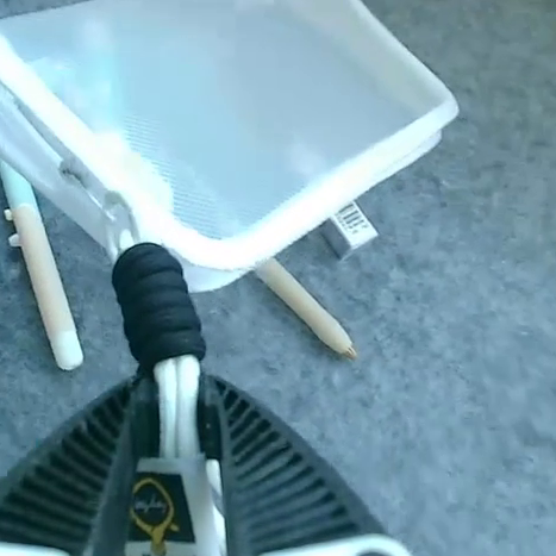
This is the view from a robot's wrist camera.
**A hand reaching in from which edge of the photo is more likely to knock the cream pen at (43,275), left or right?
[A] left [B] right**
[A]

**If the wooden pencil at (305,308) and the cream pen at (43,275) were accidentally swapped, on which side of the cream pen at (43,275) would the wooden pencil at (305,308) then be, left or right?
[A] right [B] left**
[B]

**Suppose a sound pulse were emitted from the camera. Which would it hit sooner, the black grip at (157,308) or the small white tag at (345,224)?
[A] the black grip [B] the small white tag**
[A]

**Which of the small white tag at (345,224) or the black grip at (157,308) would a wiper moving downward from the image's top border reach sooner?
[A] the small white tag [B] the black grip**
[A]

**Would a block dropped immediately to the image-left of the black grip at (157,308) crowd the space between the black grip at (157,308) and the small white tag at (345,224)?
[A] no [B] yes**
[A]

